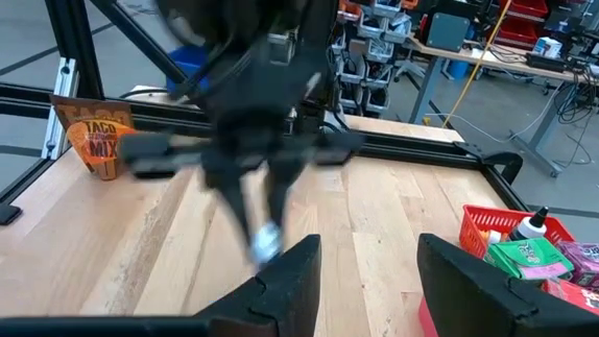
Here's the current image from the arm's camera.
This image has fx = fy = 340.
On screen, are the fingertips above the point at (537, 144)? no
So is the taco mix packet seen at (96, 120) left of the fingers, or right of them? left
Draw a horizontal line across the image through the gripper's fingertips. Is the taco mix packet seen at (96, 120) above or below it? above
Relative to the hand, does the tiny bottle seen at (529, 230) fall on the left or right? right
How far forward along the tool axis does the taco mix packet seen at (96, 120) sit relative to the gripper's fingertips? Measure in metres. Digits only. 0.319
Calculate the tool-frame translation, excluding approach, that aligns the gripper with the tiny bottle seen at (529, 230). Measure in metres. 0.215 to the right / 0.127 down
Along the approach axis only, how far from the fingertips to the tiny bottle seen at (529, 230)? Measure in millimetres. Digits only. 256
